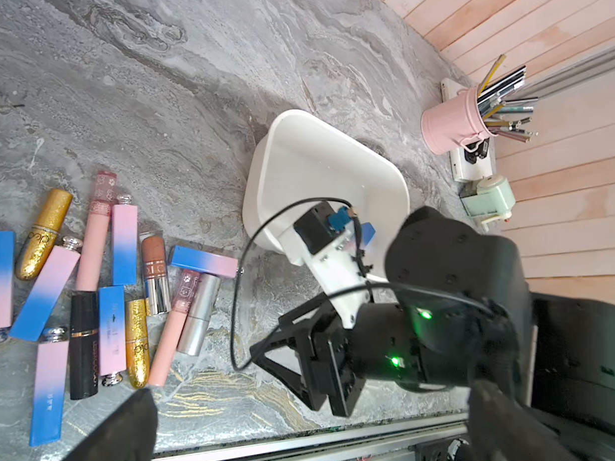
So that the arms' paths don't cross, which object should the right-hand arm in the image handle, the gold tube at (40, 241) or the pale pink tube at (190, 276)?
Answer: the pale pink tube
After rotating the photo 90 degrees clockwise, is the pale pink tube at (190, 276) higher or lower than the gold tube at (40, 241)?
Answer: lower
